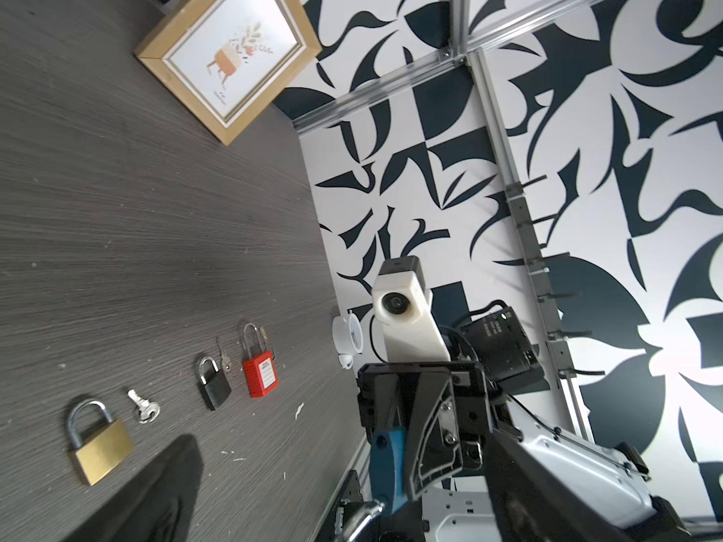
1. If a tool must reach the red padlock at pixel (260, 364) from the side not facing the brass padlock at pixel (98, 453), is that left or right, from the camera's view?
right
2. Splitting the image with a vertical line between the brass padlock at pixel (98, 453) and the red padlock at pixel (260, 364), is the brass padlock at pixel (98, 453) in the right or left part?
left
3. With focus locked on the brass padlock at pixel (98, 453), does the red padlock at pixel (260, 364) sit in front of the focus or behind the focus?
behind the focus
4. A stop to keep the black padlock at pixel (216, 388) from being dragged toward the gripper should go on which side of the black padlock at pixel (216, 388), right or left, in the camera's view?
right
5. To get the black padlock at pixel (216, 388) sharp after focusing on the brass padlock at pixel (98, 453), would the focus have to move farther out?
yes
